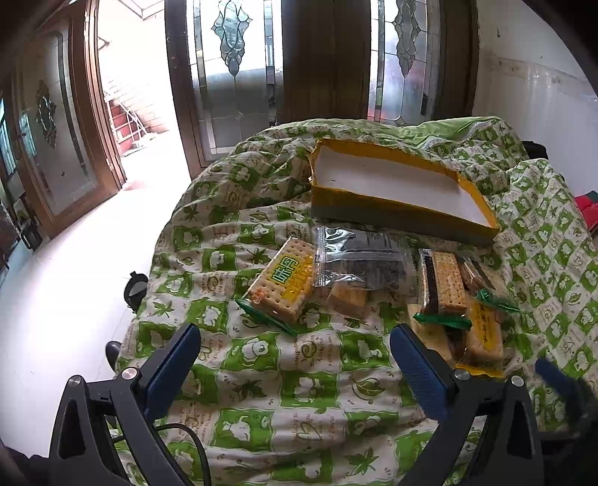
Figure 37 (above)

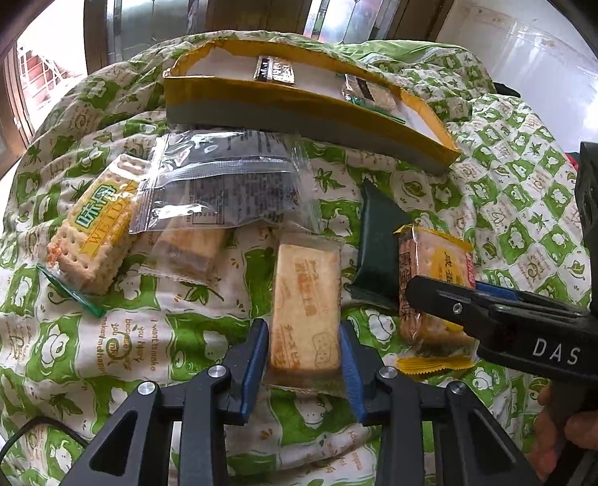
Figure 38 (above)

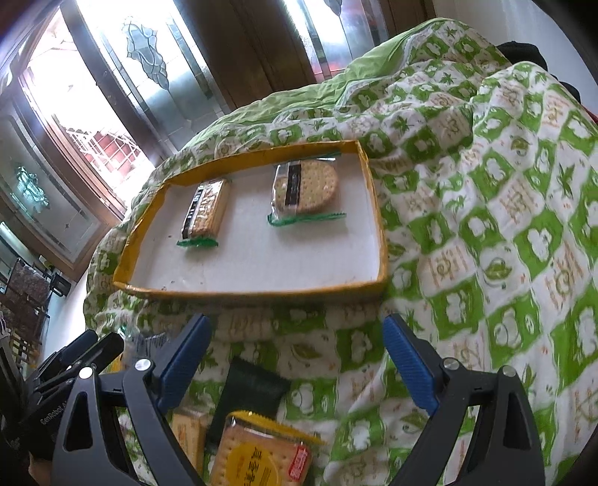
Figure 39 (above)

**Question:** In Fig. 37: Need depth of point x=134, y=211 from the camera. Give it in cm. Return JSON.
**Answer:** {"answer_cm": 119.0}

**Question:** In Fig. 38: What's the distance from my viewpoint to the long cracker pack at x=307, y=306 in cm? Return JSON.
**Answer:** {"answer_cm": 11.4}

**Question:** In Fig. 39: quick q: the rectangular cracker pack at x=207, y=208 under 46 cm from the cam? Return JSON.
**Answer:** {"answer": true}

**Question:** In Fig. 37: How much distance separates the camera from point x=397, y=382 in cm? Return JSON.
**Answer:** {"answer_cm": 15.0}

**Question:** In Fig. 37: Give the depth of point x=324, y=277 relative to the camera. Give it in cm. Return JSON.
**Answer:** {"answer_cm": 21.0}

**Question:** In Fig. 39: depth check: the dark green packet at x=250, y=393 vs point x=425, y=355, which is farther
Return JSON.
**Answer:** {"answer": "dark green packet at x=250, y=393"}

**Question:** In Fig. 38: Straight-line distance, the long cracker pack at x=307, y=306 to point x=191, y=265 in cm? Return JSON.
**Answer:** {"answer_cm": 6.3}

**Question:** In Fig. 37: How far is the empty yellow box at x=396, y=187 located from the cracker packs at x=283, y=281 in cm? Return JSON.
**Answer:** {"answer_cm": 26.9}

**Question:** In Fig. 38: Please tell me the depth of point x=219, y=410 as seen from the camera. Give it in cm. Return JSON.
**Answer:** {"answer_cm": 5.8}

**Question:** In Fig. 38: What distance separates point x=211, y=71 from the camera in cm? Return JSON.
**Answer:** {"answer_cm": 22.3}

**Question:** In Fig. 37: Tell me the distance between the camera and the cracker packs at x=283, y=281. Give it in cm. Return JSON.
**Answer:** {"answer_cm": 20.6}

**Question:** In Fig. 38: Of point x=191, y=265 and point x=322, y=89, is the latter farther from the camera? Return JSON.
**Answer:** {"answer": true}

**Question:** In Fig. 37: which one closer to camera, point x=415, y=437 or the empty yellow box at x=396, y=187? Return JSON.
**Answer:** {"answer": "point x=415, y=437"}

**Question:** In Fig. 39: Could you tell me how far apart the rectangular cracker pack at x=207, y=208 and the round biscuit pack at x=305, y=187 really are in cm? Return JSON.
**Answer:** {"answer_cm": 12.2}

